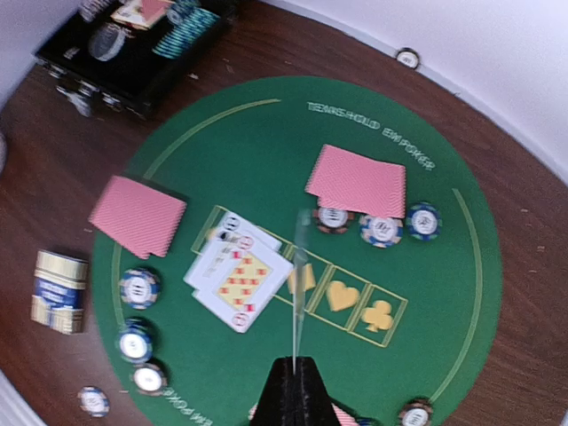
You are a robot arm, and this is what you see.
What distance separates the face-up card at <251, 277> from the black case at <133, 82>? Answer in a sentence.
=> Between the face-up card at <251, 277> and the black case at <133, 82>, the distance is 280 mm.
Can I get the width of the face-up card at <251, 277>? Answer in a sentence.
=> A gripper closing on the face-up card at <251, 277> needs an opening of about 59 mm.
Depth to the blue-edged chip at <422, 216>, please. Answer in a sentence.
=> Measured from the camera, the blue-edged chip at <422, 216> is 303 mm away.
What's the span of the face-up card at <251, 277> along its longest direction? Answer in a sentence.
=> Tip to tip, the face-up card at <251, 277> measures about 88 mm.
